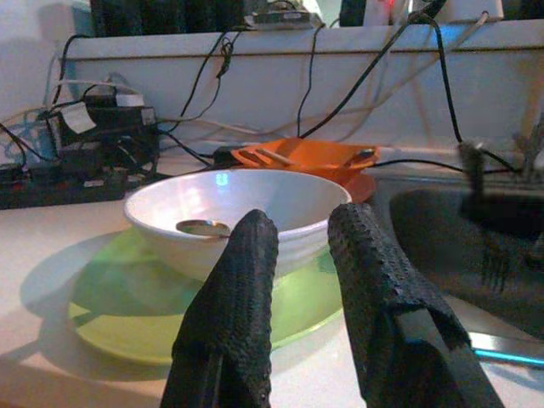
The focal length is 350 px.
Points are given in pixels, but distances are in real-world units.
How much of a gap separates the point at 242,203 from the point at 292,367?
0.528 ft

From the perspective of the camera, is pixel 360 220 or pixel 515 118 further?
pixel 515 118

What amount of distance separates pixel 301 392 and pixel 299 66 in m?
0.554

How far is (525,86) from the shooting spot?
0.536 metres

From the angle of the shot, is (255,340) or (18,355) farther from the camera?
(18,355)

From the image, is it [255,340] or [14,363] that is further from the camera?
[14,363]

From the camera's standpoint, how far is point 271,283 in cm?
7.9

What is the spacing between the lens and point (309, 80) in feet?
1.998

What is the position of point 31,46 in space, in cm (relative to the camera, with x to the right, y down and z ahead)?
(-47.6, -30.6, 65.9)

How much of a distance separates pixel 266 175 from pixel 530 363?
0.773ft

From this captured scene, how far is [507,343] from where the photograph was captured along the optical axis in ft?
0.679

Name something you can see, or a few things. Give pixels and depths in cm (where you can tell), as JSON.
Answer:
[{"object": "white bowl", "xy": [229, 213], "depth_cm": 31.2}, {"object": "fork", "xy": [497, 258]}]

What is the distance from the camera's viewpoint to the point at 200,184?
311mm

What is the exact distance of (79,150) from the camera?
45.4 cm

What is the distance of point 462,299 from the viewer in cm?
25.3

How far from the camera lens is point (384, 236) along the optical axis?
81mm

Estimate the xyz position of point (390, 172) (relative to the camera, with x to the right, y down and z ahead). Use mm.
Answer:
(204, -53, 596)

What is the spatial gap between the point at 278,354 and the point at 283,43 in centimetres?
54.2
